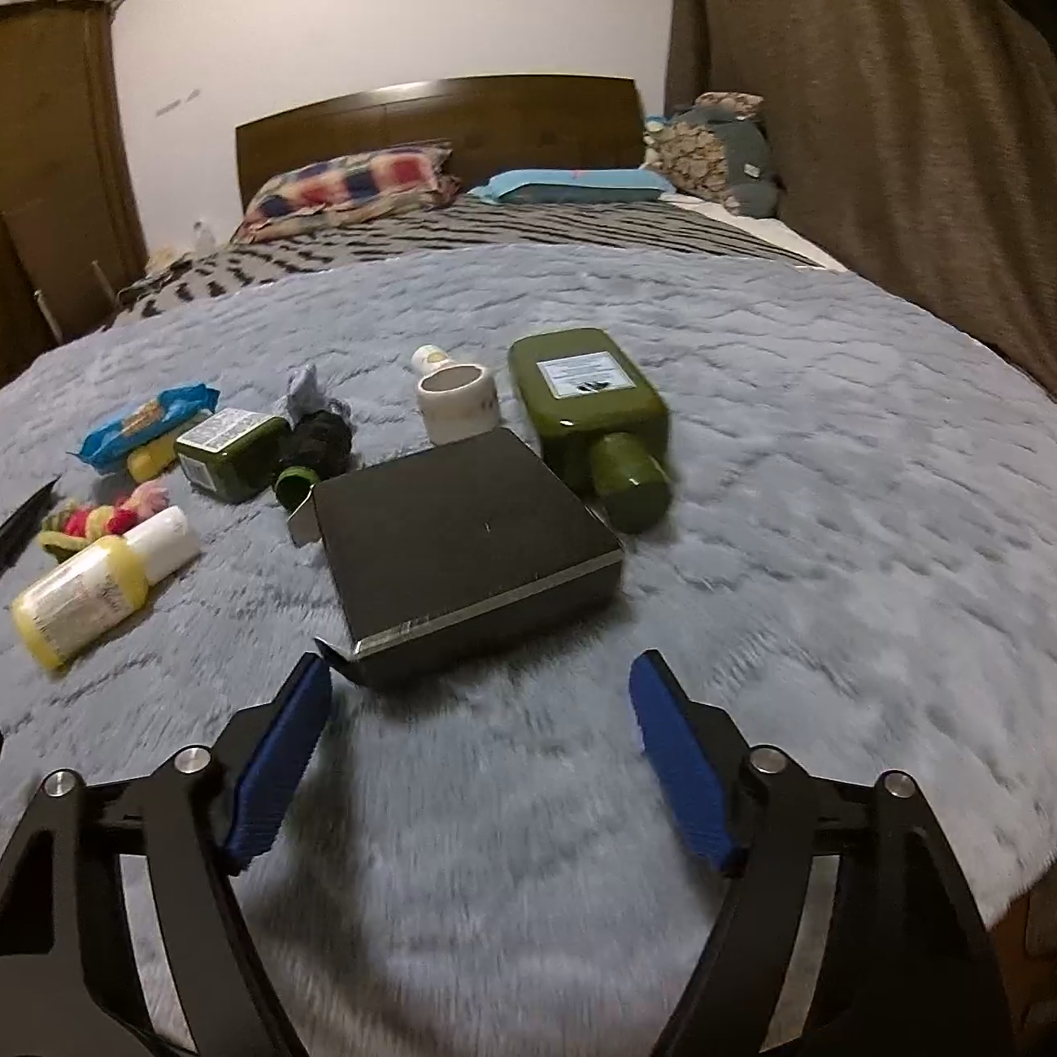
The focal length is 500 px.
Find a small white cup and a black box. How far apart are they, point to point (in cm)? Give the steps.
Small white cup: pixel (457, 399), depth ≈ 20.3 cm
Black box: pixel (466, 536), depth ≈ 13.3 cm
Gap across the image ≈ 5.7 cm
Depth gap = 20.3 − 13.3 = 7.0 cm
Straight-line distance = √(gap across the image² + depth gap²) = √(5.7² + 7.0²) = 9.0 cm
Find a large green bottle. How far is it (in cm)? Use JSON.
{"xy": [591, 406], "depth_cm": 16.8}
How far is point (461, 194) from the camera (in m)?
1.40
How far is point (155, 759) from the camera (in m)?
0.11
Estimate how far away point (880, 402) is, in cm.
24.0
